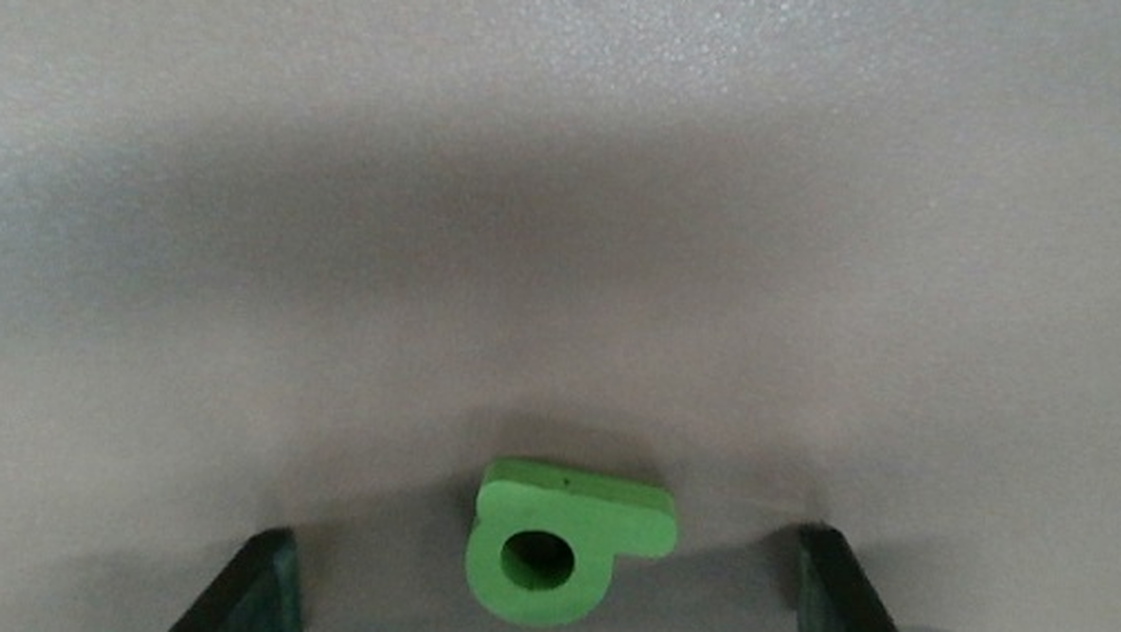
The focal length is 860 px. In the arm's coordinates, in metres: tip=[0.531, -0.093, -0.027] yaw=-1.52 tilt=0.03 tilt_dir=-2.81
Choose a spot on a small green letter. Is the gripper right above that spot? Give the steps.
Small green letter: pixel (550, 532)
Where the gripper would land: (550, 548)
Offset right in the picture ≈ 0.002 m
Offset up in the picture ≈ 0.014 m
Picture right, in the arm's axes = (cos(yaw), sin(yaw)) = (cos(-1.52), sin(-1.52)) = (0.051, -0.999)
Picture up, in the arm's axes = (-sin(yaw), cos(yaw)) = (0.999, 0.051)
Move = offset right × picture right + offset up × picture up = 0.002 × (0.051, -0.999) + 0.014 × (0.999, 0.051) = (0.014, -0.001) m
Goal = tip + move = (0.531, -0.093) + (0.014, -0.001) = (0.545, -0.094) m
Length of the move = √(0.014² + (-0.001)²) = 0.014 m
Lined up (within 0.02 m)? 0.014 < 0.02, so yes
